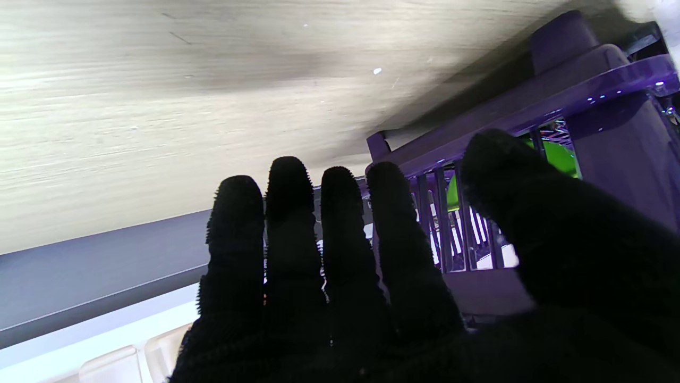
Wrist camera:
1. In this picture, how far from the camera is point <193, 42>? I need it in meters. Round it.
0.12 meters
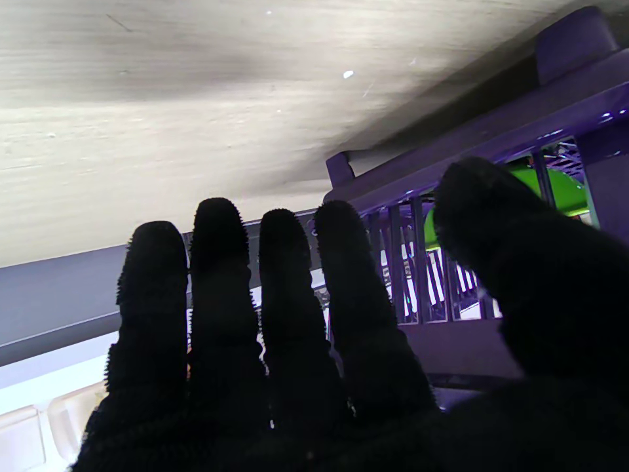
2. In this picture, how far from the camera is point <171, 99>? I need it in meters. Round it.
0.17 meters
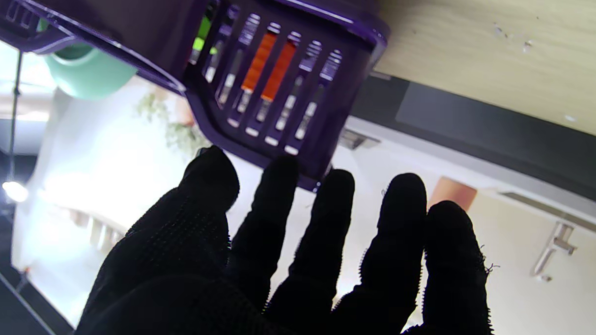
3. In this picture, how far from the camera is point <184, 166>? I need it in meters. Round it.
0.84 meters
